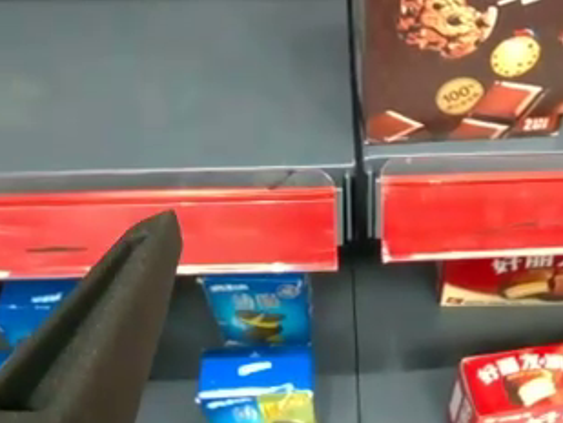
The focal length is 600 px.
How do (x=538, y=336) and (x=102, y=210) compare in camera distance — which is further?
(x=538, y=336)

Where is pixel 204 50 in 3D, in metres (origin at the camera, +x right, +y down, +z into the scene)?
(-0.038, -0.083, 0.325)

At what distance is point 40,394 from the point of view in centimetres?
8.5

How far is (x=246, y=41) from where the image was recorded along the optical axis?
0.326 meters

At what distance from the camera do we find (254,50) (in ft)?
1.051

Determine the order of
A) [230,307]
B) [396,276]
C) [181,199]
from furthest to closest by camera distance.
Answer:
[396,276] → [230,307] → [181,199]

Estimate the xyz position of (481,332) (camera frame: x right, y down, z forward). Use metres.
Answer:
(0.217, 0.132, 0.616)

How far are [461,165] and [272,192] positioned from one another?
0.083 m

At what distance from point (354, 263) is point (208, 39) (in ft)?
1.347

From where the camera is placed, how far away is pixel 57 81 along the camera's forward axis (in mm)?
321

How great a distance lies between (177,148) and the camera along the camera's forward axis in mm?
279

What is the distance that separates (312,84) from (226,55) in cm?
5.3

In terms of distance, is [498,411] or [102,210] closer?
[102,210]

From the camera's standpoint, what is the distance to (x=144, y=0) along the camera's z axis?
0.361 meters

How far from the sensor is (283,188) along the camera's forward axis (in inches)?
10.34

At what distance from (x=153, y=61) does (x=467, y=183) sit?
6.86 inches

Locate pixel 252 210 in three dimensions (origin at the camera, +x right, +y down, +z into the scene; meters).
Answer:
(-0.012, 0.000, 0.264)

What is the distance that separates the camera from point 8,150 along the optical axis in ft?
0.949

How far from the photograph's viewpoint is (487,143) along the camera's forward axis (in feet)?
0.833

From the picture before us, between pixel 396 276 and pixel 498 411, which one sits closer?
pixel 498 411

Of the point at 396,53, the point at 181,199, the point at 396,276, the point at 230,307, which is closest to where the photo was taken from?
the point at 396,53

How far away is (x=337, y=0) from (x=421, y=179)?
141mm

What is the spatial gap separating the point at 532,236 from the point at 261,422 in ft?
1.134
